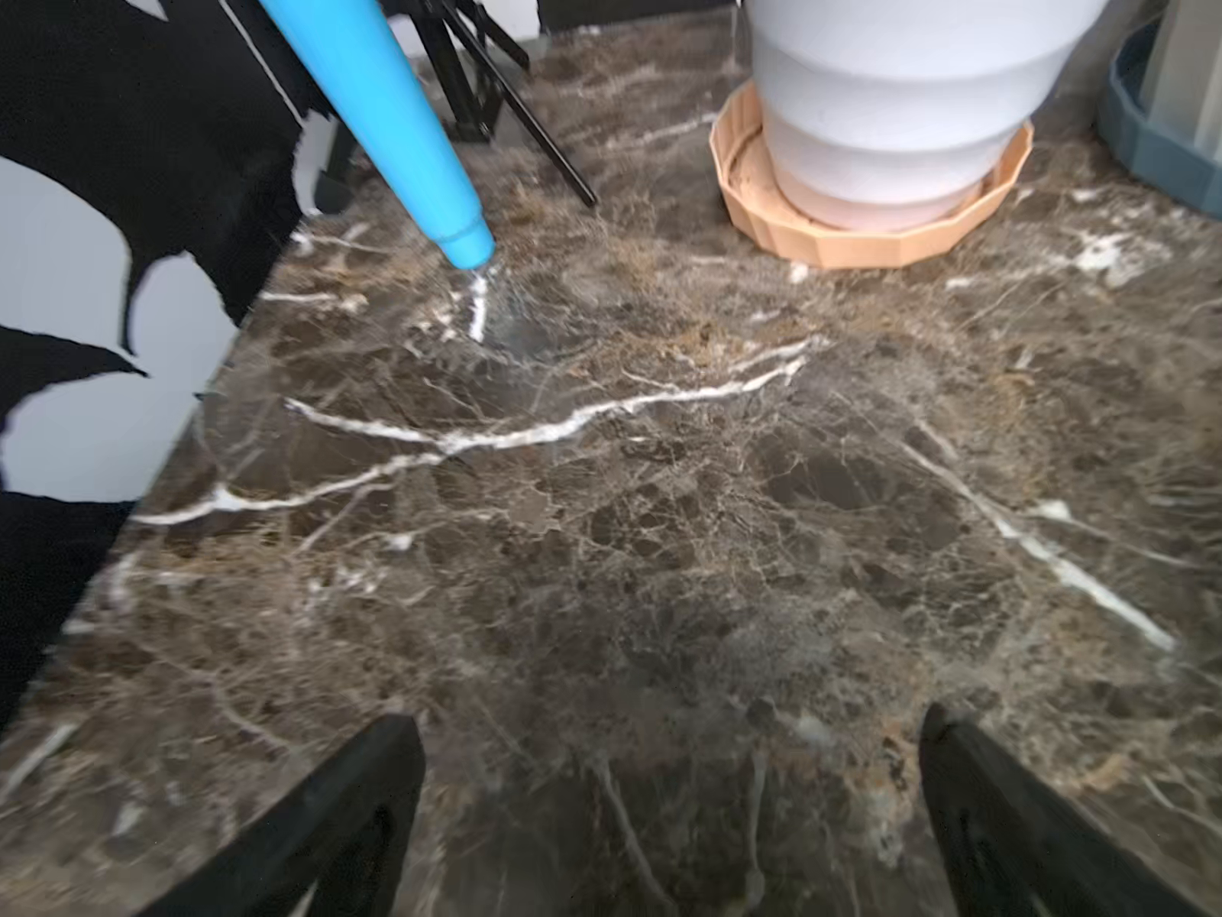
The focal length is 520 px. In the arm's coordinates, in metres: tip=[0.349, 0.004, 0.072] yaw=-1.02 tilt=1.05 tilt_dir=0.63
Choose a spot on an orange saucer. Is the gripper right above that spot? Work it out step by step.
Orange saucer: pixel (859, 237)
Where the gripper would land: (696, 758)
Offset right in the picture ≈ 0.073 m
Offset up in the picture ≈ 0.167 m
Picture right, in the arm's axes = (cos(yaw), sin(yaw)) = (cos(-1.02), sin(-1.02)) = (0.523, -0.852)
Picture up, in the arm's axes = (-sin(yaw), cos(yaw)) = (0.852, 0.523)
Move = offset right · picture right + offset up · picture up = 0.073 · (0.523, -0.852) + 0.167 · (0.852, 0.523) = (0.180, 0.025) m
Goal = tip + move = (0.349, 0.004) + (0.180, 0.025) = (0.529, 0.029) m
Distance to move = √(0.180² + 0.025²) = 0.182 m
Lined up (within 0.02 m)? 0.182 ≥ 0.02, so no
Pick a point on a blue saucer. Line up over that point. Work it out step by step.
Blue saucer: pixel (1217, 199)
Where the gripper would land: (696, 758)
Offset right in the picture ≈ 0.211 m
Offset up in the picture ≈ 0.173 m
Picture right, in the arm's axes = (cos(yaw), sin(yaw)) = (cos(-1.02), sin(-1.02)) = (0.523, -0.852)
Picture up, in the arm's axes = (-sin(yaw), cos(yaw)) = (0.852, 0.523)
Move = offset right · picture right + offset up · picture up = 0.211 · (0.523, -0.852) + 0.173 · (0.852, 0.523) = (0.258, -0.089) m
Goal = tip + move = (0.349, 0.004) + (0.258, -0.089) = (0.607, -0.085) m
Distance to move = √(0.258² + (-0.089)²) = 0.273 m
Lined up already (within 0.02 m)? 0.273 ≥ 0.02, so no
